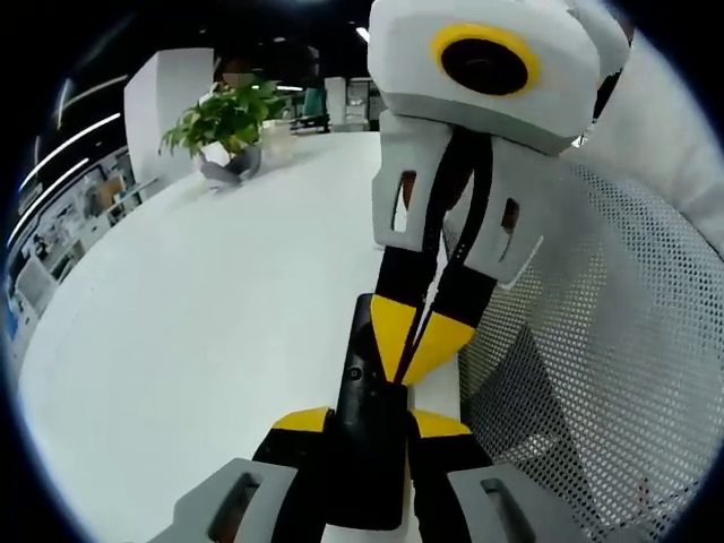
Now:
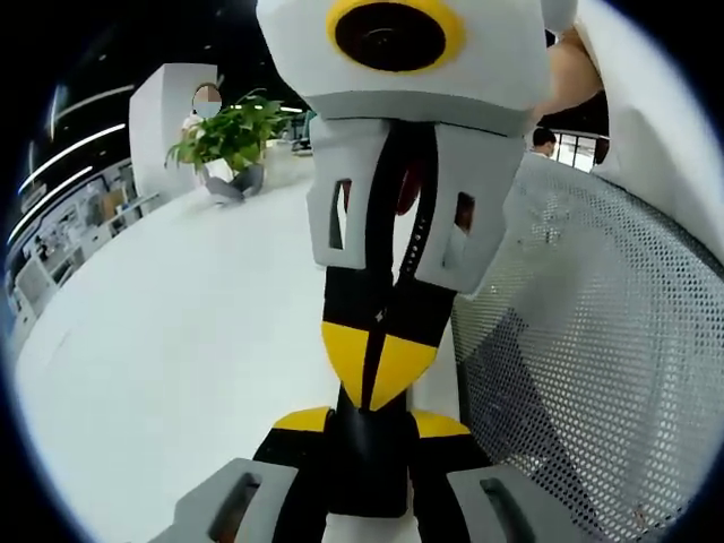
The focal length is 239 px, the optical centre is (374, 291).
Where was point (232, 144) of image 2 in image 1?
[227, 126]
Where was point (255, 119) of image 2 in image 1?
[250, 100]
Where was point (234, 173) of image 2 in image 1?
[231, 156]
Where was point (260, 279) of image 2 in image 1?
[255, 271]
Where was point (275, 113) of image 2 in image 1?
[272, 93]
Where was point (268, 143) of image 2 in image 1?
[265, 123]
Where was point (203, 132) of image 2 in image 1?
[197, 116]
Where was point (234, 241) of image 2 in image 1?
[230, 228]
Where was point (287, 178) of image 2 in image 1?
[285, 158]
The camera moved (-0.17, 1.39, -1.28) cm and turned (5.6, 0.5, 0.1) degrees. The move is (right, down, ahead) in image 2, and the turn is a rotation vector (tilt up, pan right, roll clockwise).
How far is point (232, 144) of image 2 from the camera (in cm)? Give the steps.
Same point in image 1: (227, 126)
Lens distortion: too large to triangulate
Depth ≈ 46.8 cm
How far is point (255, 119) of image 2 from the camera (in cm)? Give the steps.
Same point in image 1: (250, 100)
Lens distortion: too large to triangulate
Depth ≈ 45.5 cm
